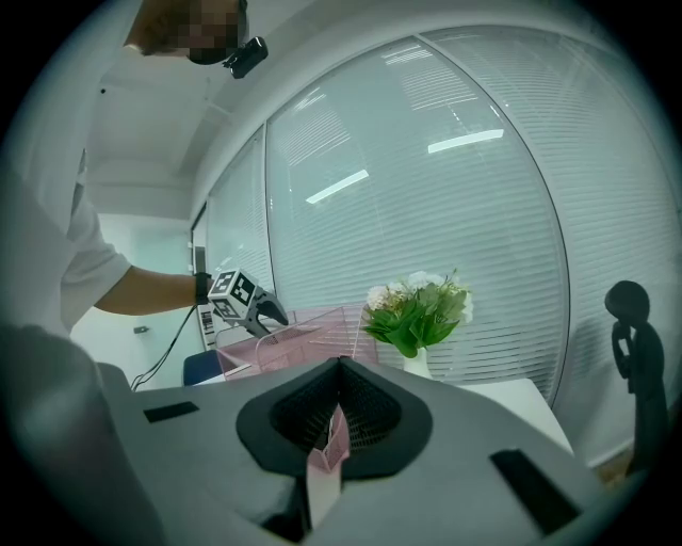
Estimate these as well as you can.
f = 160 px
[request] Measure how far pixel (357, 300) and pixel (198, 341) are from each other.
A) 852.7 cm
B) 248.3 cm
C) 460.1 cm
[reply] B
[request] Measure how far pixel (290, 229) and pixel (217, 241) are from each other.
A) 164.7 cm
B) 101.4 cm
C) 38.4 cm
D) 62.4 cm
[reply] B
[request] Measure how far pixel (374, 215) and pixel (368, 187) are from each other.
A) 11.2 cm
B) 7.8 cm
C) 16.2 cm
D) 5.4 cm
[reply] A
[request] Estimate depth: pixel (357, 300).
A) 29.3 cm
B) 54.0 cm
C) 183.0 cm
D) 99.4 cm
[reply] B
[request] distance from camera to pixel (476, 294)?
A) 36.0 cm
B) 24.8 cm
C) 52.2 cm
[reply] A
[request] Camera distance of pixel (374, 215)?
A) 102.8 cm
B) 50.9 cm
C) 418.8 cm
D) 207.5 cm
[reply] B
